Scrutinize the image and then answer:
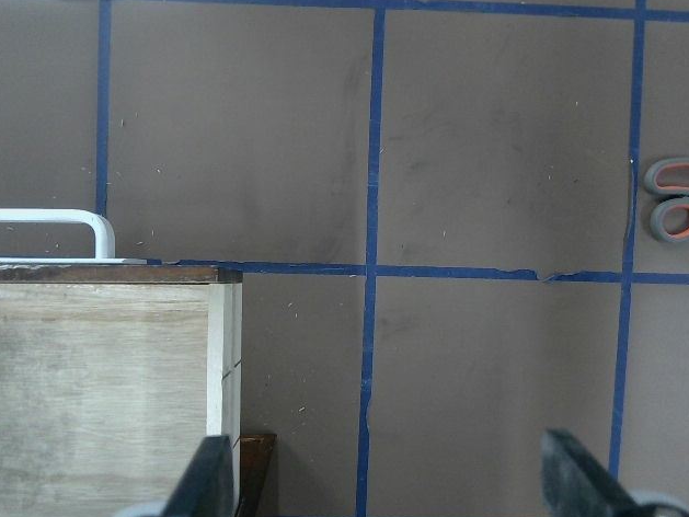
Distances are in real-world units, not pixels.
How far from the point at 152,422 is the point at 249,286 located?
6.10 inches

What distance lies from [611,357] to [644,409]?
60 millimetres

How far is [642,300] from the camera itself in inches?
18.67

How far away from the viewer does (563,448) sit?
13.1 cm

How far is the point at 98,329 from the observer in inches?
13.44

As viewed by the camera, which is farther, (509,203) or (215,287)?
(509,203)

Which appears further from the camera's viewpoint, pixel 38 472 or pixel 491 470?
pixel 491 470

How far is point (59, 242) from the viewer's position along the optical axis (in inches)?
18.03

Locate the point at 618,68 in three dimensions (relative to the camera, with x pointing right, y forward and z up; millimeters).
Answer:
(249, 463, 173)

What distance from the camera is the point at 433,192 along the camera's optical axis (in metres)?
0.464

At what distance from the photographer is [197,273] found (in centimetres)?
27.9

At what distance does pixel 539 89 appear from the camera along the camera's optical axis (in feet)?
1.515

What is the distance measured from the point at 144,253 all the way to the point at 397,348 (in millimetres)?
246

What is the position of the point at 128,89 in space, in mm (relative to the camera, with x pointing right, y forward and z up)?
(-192, 452, 150)

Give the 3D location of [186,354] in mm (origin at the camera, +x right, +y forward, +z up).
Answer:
(-106, 342, -65)

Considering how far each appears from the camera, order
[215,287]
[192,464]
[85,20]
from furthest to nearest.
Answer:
[85,20], [215,287], [192,464]

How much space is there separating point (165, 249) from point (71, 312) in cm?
12.9

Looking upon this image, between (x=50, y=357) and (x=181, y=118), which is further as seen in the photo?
(x=181, y=118)

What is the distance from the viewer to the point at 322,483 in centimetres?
47.4

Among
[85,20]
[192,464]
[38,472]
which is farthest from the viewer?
[85,20]

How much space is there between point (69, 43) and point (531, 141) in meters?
0.422

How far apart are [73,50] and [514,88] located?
1.293ft

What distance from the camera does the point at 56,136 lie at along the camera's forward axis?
1.486 feet
